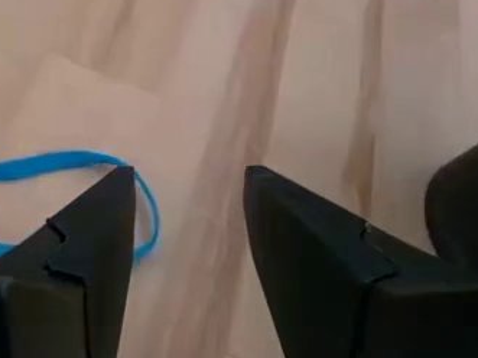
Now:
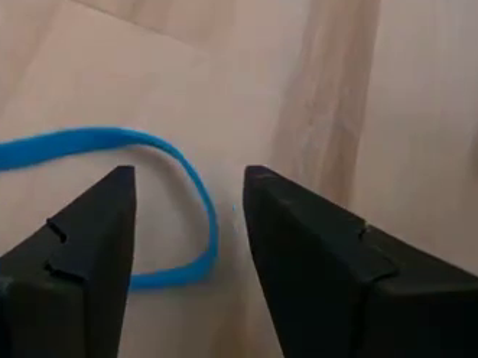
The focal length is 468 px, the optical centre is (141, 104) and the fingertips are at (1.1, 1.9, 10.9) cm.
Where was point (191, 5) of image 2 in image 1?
[144, 60]
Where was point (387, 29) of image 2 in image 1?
[288, 79]
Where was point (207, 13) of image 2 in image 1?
[156, 67]
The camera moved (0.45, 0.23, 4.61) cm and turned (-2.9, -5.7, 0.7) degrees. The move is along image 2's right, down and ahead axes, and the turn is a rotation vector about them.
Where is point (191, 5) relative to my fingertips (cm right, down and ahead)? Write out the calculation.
Match in image 1: (144, 60)
Lens distortion: small
Without the rotation = (144, 60) rotated by (2.9, 5.7, -0.7) degrees = (190, 35)
Shift in y = 35 - 5 = 30 px
Pixels from centre = 35 - 104 = -69 px
Depth = (focal length × move down - pixels from centre × move ahead) / shift = (468 × 0.23 - (-69) × 4.61) / 30 = (107.64 - (-318.09)) / 30 = 425.73 / 30 = 14.2 cm
Right of the camera = (x - centre x) × depth / focal length = (191 - 141) × 14.2 / 468 = 1.5 cm
Down from the camera = (y - centre y) × depth / focal length = (5 - 104) × 14.2 / 468 = -3.0 cm
Offset = (right, down, depth) - fingertips = (1.5, -3.0, 14.2) - (1.1, 1.9, 10.9) = (0.4, -4.9, 3.3) cm
Is that point where the fingertips would close? no
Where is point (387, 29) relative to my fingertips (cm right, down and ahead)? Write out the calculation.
Match in image 1: (288, 79)
Lens distortion: small
Without the rotation = (288, 79) rotated by (2.9, 5.7, -0.7) degrees = (341, 52)
Shift in x = 341 - 387 = -46 px
Pixels from centre = 341 - 141 = 200 px
Depth = (focal length × move right - pixels from centre × move ahead) / shift = (468 × 0.45 - 200 × 4.61) / (-46) = (210.6 - 922) / (-46) = -711.4 / (-46) = 15.5 cm
Right of the camera = (x - centre x) × depth / focal length = (387 - 141) × 15.5 / 468 = 8.1 cm
Down from the camera = (y - centre y) × depth / focal length = (29 - 104) × 15.5 / 468 = -2.5 cm
Offset = (right, down, depth) - fingertips = (8.1, -2.5, 15.5) - (1.1, 1.9, 10.9) = (7.0, -4.4, 4.6) cm
Is that point where the fingertips would close? no
